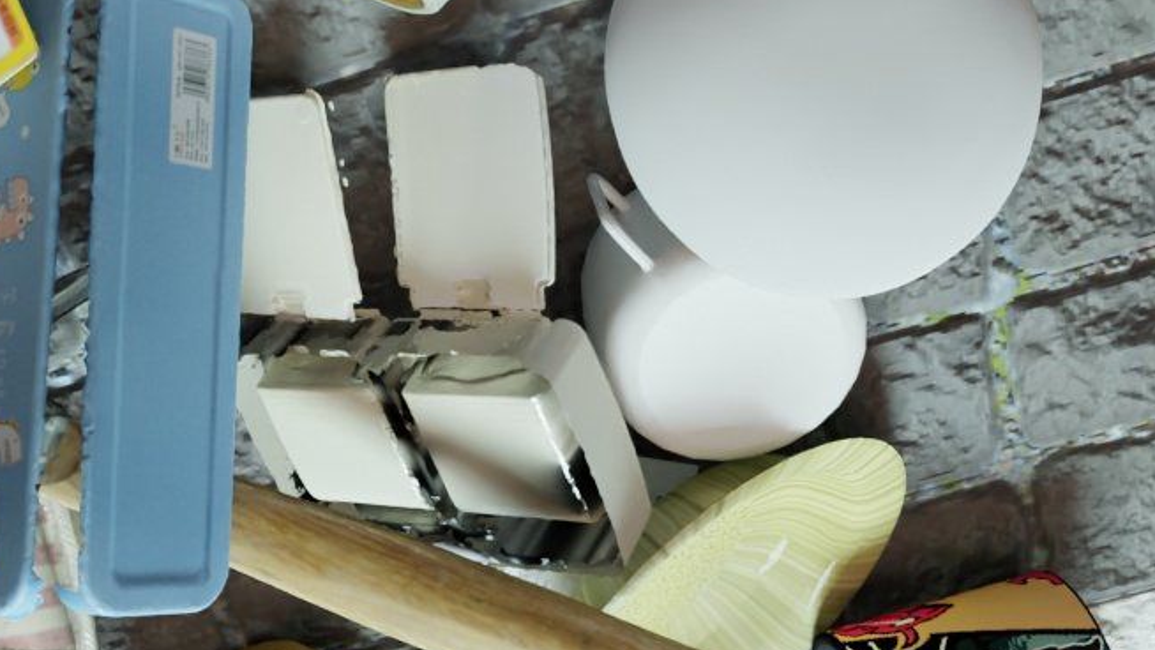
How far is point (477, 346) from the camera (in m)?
0.54
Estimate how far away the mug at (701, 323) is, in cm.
57.5
